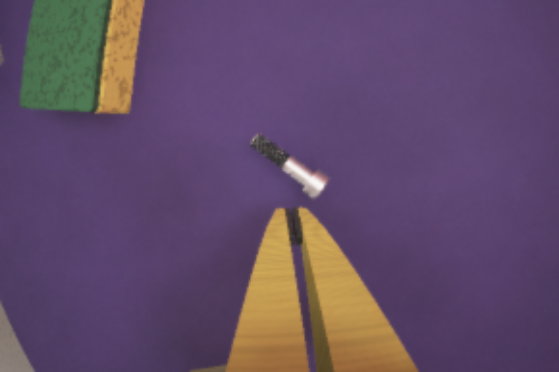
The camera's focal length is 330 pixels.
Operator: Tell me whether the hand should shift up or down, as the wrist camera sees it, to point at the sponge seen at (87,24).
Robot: up
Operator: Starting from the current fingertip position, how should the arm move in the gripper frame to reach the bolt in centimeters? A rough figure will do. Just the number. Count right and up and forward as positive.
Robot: [+0, +1, +2]
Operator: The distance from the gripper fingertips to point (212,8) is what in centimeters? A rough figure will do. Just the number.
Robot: 11
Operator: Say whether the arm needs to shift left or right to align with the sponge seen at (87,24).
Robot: left
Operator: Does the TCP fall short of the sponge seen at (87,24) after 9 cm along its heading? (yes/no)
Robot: No.
